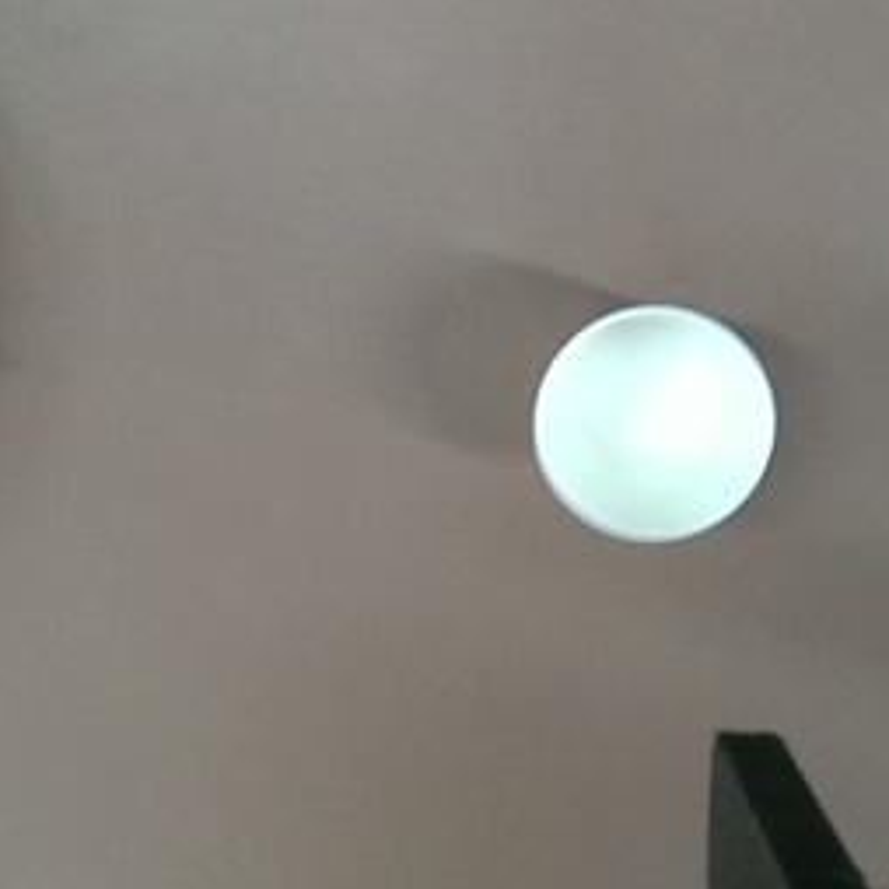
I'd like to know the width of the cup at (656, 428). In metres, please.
0.079 m
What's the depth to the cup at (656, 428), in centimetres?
45.9 cm
